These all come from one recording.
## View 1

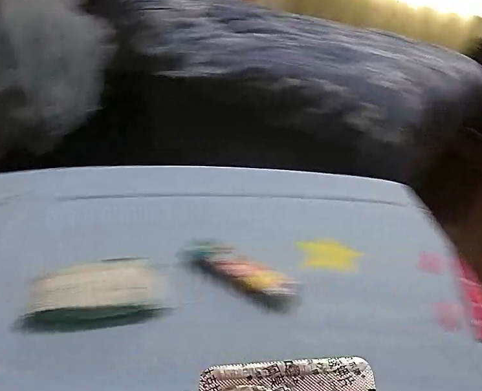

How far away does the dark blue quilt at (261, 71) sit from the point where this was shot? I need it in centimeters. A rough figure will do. 67
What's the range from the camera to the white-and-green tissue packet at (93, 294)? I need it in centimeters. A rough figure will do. 22
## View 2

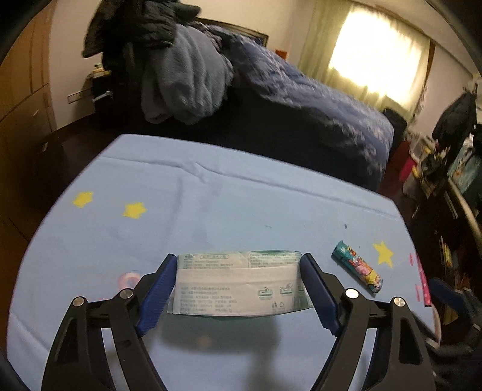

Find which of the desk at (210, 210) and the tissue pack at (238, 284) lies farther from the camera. desk
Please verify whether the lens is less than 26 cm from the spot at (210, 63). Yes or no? no
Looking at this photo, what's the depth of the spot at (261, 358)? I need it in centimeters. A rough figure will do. 10
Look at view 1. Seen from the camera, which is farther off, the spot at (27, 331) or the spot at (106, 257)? spot at (106, 257)
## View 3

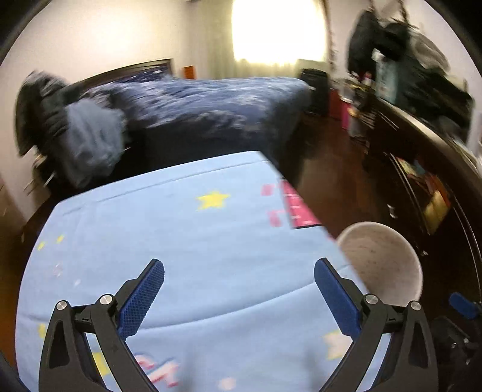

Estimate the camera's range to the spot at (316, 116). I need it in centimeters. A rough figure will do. 234
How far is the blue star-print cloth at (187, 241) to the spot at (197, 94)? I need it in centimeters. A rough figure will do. 87
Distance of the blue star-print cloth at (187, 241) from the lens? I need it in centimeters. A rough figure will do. 23
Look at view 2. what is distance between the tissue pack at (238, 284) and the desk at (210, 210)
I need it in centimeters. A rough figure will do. 10
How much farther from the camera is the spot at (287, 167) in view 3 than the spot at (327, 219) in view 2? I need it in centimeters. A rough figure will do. 108
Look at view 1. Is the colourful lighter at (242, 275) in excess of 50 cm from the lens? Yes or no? no
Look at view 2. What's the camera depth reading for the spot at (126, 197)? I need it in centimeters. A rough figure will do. 18
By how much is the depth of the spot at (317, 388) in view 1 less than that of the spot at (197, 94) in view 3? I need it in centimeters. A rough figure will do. 69
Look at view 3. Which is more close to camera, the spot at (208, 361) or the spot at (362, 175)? spot at (208, 361)
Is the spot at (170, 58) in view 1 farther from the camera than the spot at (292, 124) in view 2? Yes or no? yes
